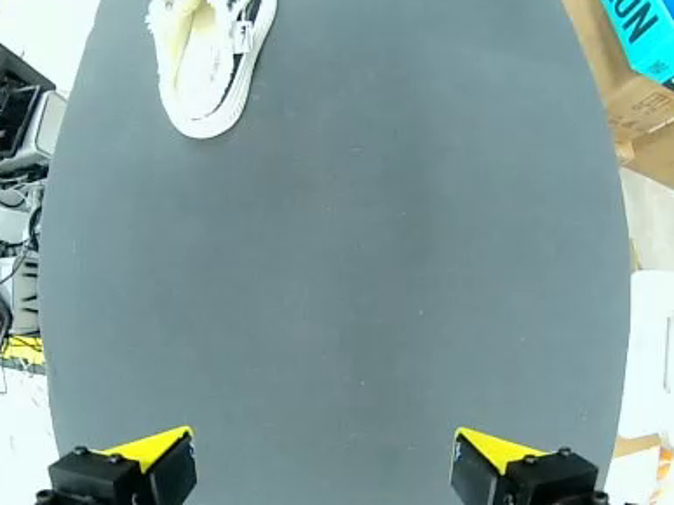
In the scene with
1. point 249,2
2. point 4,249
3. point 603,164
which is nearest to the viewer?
point 249,2

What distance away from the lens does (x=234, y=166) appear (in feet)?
1.10

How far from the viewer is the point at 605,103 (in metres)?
0.37

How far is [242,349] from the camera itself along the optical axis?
0.31 m

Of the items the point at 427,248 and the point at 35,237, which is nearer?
the point at 427,248

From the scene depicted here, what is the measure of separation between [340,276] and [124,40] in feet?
1.34

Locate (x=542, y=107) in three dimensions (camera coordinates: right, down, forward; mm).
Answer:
(242, -178, 361)

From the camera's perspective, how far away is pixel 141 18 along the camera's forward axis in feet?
1.19

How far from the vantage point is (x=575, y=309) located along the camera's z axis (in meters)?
0.33

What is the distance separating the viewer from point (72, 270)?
31.7cm

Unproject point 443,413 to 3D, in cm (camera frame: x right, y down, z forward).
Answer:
(10.3, 15.0, 31.3)

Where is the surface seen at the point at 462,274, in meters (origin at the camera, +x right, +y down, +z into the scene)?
(0.118, 0.019, 0.330)

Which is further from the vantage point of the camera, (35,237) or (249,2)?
(35,237)

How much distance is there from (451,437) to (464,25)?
1.535ft

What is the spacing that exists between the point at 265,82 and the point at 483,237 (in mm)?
268

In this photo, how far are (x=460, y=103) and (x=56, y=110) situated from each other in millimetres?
1232

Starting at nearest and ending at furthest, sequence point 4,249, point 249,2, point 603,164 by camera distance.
1. point 249,2
2. point 603,164
3. point 4,249

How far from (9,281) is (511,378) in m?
1.19

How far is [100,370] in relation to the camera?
30.5 centimetres

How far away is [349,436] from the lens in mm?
307

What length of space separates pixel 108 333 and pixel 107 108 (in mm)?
257

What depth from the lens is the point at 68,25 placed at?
4.218ft

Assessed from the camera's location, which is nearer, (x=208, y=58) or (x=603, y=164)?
(x=208, y=58)
